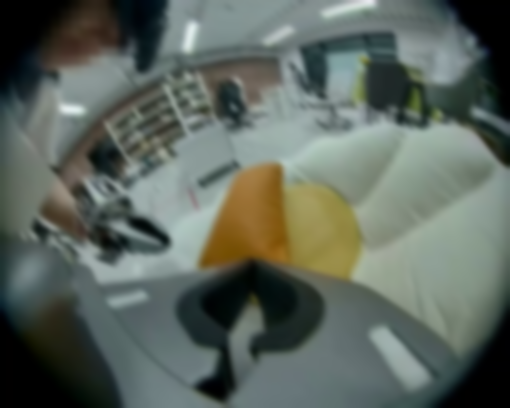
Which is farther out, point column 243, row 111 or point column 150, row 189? Point column 243, row 111.
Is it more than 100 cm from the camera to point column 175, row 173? Yes.
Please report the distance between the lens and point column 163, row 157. 288 cm.
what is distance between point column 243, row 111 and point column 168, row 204 250 cm.
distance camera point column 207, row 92 303 cm.
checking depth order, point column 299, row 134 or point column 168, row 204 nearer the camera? Point column 168, row 204.
